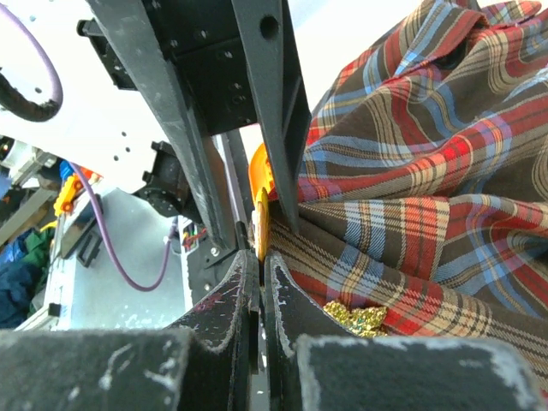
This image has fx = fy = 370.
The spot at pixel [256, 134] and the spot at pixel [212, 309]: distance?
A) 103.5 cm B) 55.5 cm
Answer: B) 55.5 cm
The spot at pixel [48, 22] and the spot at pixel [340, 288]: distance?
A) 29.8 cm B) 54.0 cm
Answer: A) 29.8 cm
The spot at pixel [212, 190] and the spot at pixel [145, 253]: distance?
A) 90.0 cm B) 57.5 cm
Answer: B) 57.5 cm
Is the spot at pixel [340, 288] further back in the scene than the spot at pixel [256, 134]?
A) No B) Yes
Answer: A) No
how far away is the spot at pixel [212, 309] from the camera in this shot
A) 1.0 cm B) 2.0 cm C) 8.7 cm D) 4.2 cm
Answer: C) 8.7 cm
